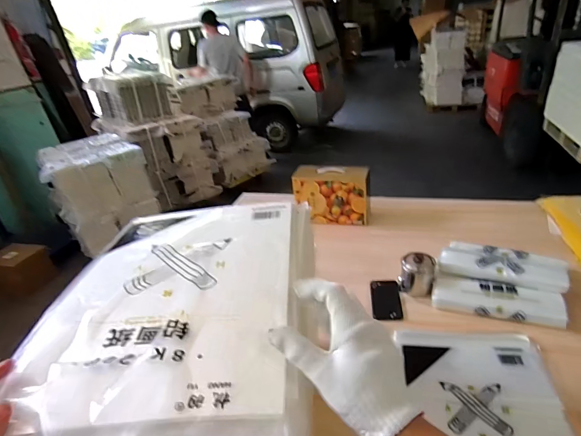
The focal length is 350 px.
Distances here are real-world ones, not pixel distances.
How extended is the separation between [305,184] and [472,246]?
0.558m

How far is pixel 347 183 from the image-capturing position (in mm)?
1155

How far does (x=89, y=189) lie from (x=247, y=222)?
1.800 metres

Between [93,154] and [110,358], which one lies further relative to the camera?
[93,154]

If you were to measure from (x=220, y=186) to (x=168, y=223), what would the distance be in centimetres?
239.4

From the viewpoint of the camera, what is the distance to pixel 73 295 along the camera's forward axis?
1.371ft

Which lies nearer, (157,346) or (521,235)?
(157,346)

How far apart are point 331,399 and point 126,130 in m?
2.651

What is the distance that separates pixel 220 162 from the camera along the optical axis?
2.900 m

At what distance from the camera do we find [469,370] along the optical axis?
0.677m

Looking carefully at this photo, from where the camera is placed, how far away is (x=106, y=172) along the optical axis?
6.625 feet

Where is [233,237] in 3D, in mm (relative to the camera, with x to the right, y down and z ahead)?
(-81, 30, 509)

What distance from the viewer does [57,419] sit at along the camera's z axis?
28.1 cm

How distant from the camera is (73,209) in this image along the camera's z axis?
6.982 feet

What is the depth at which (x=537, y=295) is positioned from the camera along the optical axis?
762mm

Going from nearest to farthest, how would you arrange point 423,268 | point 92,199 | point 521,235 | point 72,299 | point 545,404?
point 72,299 < point 545,404 < point 423,268 < point 521,235 < point 92,199

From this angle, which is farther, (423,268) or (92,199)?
(92,199)

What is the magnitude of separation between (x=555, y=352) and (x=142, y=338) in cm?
80.6

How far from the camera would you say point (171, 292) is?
16.52 inches

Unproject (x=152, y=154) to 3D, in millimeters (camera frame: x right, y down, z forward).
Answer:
(-956, -439, 2568)

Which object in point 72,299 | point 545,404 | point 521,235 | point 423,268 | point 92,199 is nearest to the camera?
point 72,299

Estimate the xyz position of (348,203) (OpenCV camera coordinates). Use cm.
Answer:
(20.3, -4.7, 119.7)

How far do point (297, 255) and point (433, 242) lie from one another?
117.7cm
